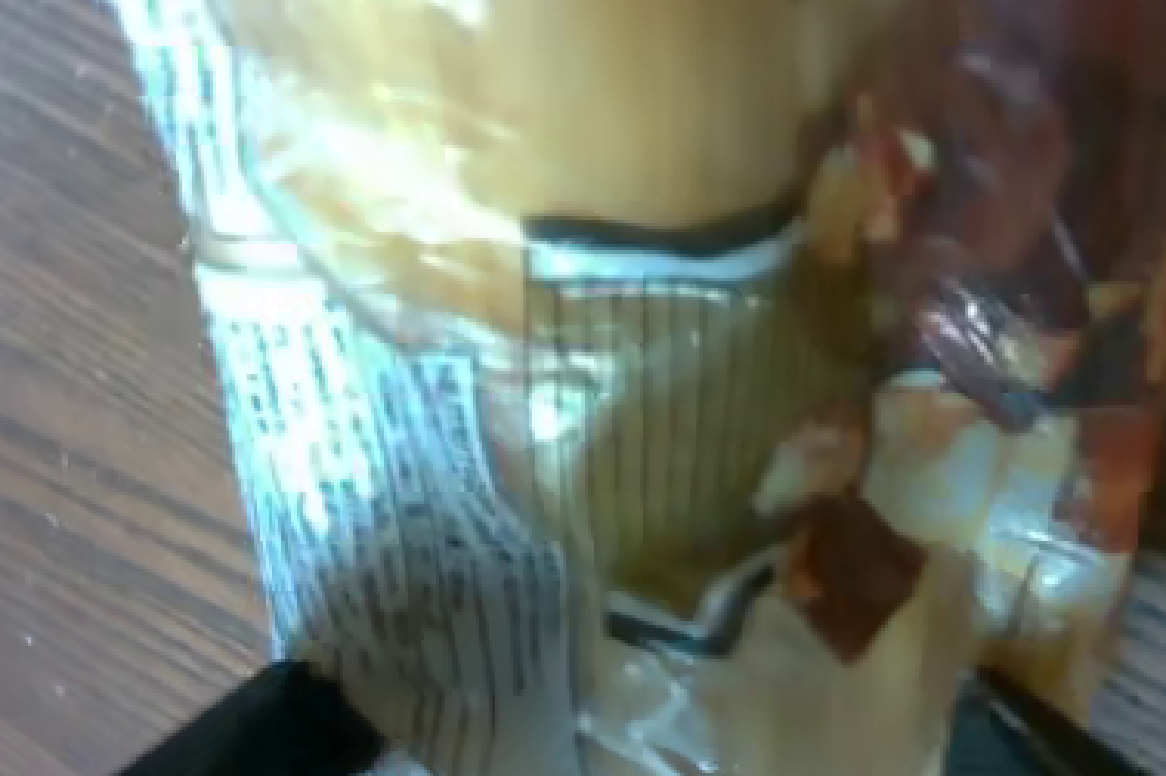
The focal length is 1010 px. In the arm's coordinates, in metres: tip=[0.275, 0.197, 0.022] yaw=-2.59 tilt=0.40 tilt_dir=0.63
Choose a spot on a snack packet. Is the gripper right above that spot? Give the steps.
Snack packet: pixel (694, 103)
Where the gripper would land: (632, 719)
Gap right in the picture ≈ 0.006 m
Gap up in the picture ≈ 0.060 m
Picture right, in the arm's axes = (cos(yaw), sin(yaw)) = (cos(-2.59), sin(-2.59)) = (-0.852, -0.524)
Picture up, in the arm's axes = (-sin(yaw), cos(yaw)) = (0.524, -0.852)
Move = gap right × picture right + gap up × picture up = 0.006 × (-0.852, -0.524) + 0.060 × (0.524, -0.852) = (0.026, -0.054) m
Target = tip + move = (0.275, 0.197) + (0.026, -0.054) = (0.301, 0.143) m
Length of the move = √(0.026² + (-0.054)²) = 0.060 m
Lined up (within 0.02 m)? 0.060 ≥ 0.02, so no
